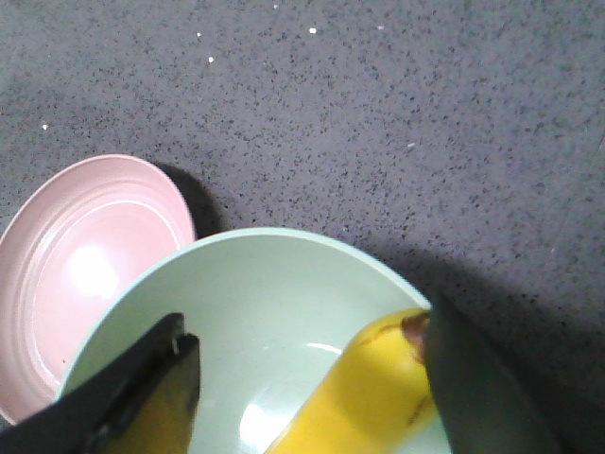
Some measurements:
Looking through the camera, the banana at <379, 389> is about 0.146 metres away.
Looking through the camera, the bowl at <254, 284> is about 0.231 metres away.
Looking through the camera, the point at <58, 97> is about 0.447 metres away.
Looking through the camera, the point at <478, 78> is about 0.289 metres away.
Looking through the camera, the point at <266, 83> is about 0.353 metres away.
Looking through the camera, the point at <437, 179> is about 0.278 metres away.
